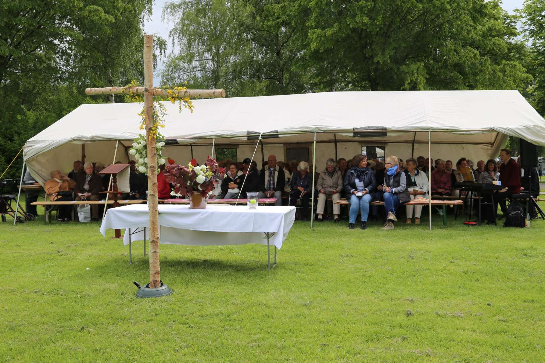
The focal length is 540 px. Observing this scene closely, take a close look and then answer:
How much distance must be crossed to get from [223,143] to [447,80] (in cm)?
952

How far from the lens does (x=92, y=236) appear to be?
29.1 ft

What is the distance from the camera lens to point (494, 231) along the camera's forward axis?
28.8 feet

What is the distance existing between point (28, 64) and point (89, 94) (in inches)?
685

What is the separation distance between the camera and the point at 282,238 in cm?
584

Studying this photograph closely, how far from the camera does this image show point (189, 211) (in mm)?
5969

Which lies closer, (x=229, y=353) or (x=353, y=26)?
(x=229, y=353)

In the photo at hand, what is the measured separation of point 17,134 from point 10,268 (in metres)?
14.9

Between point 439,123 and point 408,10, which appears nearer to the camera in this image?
point 439,123

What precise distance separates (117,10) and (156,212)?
18301mm

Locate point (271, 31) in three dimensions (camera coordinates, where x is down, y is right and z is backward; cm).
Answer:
(-635, -5, -2260)

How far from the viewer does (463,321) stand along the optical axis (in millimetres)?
4156

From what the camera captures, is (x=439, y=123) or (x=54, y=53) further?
(x=54, y=53)

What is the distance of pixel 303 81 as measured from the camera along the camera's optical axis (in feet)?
79.1

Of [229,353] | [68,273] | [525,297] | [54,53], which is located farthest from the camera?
[54,53]

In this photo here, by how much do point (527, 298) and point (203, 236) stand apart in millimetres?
3431

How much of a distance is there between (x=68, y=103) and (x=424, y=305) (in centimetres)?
1975

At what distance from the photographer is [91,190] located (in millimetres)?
11503

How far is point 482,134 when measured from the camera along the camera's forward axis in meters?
12.9

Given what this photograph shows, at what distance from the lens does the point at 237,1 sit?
78.3ft

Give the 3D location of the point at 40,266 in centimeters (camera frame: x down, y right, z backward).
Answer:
(103, -280, -648)

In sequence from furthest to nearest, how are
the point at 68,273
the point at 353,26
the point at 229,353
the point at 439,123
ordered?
the point at 353,26 → the point at 439,123 → the point at 68,273 → the point at 229,353

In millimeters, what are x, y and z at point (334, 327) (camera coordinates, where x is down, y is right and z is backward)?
(1099, 463, -4032)
